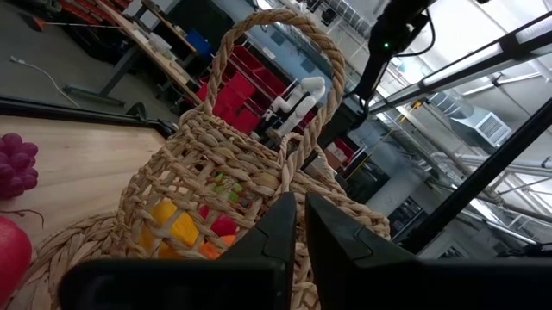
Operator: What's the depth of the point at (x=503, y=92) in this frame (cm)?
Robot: Approx. 260.8 centimeters
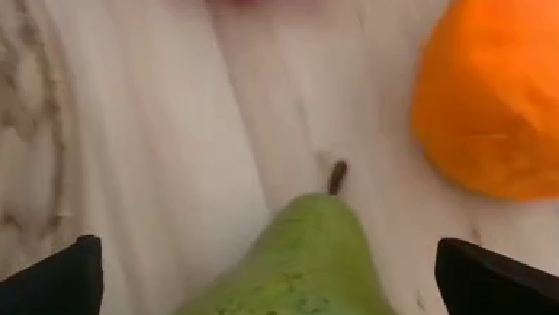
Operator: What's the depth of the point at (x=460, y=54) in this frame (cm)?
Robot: Approx. 13.7 centimeters
